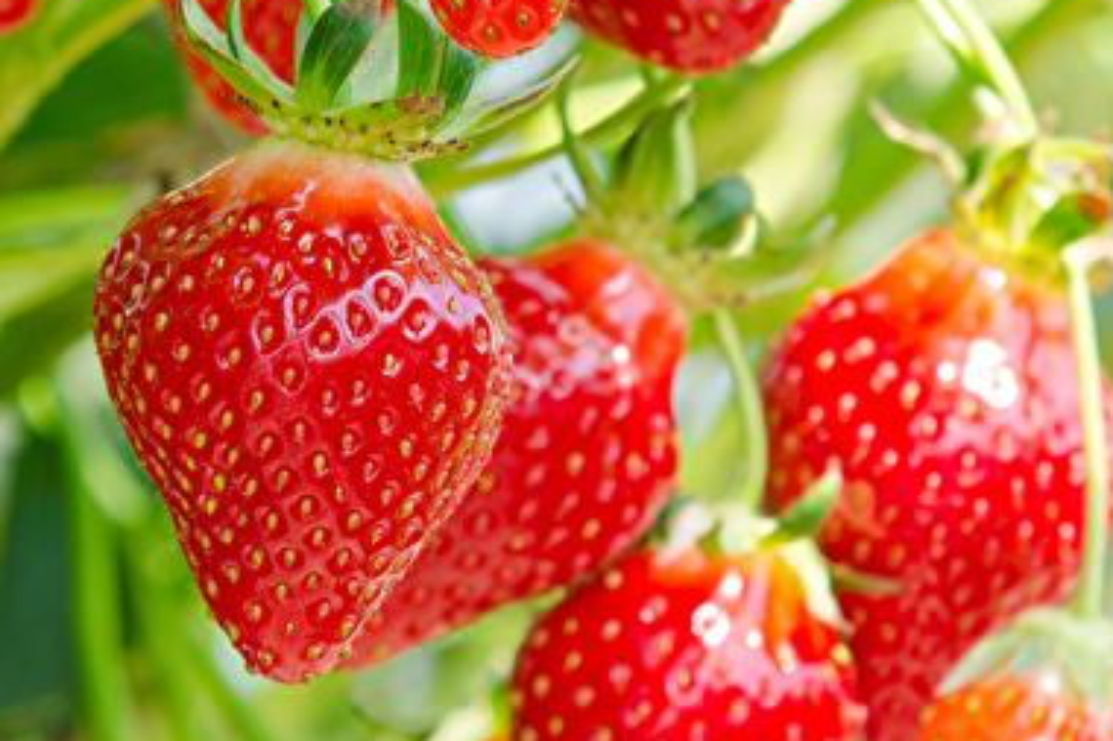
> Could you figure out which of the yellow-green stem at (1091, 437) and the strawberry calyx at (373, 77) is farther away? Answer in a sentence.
Comparing the strawberry calyx at (373, 77) and the yellow-green stem at (1091, 437), the more distant object is the yellow-green stem.
